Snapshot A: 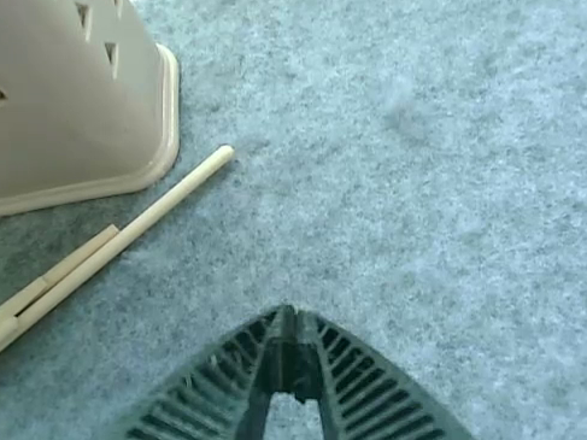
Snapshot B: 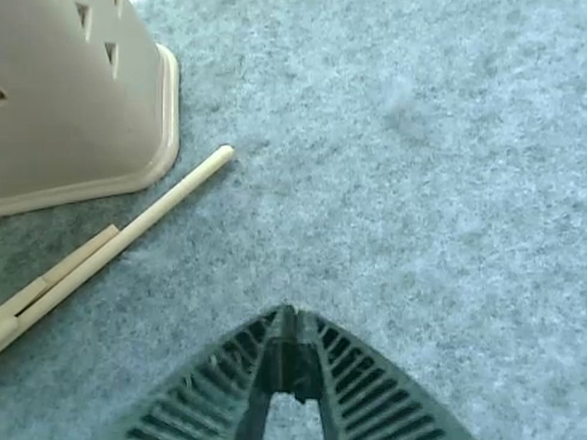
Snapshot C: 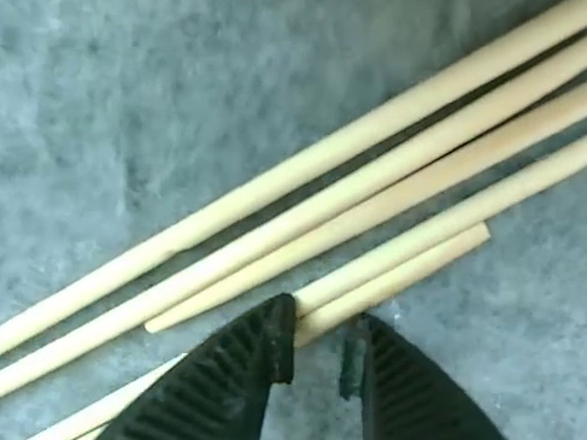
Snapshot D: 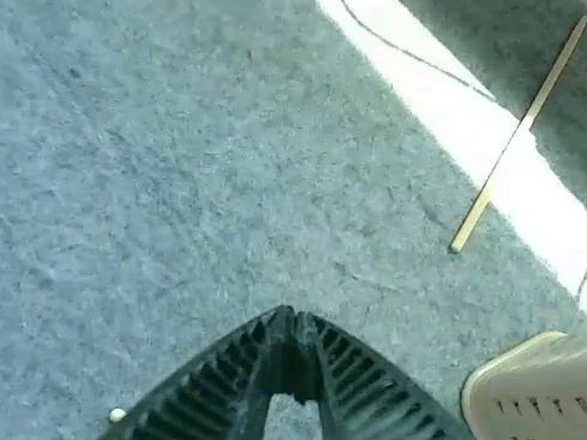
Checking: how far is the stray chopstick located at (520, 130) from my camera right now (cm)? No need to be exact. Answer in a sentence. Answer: The range from the camera to the stray chopstick located at (520, 130) is 32 cm.
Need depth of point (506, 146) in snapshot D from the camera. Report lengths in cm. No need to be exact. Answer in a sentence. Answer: Point (506, 146) in snapshot D is at a depth of 31 cm.
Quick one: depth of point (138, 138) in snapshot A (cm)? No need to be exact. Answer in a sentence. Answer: Point (138, 138) in snapshot A has a depth from the camera of 20 cm.
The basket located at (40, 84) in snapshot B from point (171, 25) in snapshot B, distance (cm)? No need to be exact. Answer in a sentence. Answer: Going straight from the basket located at (40, 84) in snapshot B to point (171, 25) in snapshot B covers 10 cm.
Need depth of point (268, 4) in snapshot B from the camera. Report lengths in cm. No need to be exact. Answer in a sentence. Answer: From the lens, point (268, 4) in snapshot B is about 24 cm away.
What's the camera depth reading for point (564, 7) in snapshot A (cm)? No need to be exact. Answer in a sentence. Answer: As far as I can tell, point (564, 7) in snapshot A is 21 cm from the camera.
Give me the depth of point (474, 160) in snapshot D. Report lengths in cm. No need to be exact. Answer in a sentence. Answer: Point (474, 160) in snapshot D sits 31 cm from the camera.
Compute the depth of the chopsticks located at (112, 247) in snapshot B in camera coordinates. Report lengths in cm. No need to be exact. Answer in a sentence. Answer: In camera coordinates, the chopsticks located at (112, 247) in snapshot B has a depth of 20 cm.
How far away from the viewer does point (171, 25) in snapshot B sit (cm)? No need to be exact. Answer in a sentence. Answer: In camera coordinates, point (171, 25) in snapshot B has a depth of 25 cm.
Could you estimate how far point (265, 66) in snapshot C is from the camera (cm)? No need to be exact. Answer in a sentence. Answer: From the lens, point (265, 66) in snapshot C is about 9 cm away.
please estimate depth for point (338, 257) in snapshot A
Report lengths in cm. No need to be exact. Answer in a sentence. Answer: Along the camera's viewing axis, point (338, 257) in snapshot A is 18 cm out.
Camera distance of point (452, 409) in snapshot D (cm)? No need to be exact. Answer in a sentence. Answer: Along the camera's viewing axis, point (452, 409) in snapshot D is 26 cm out.
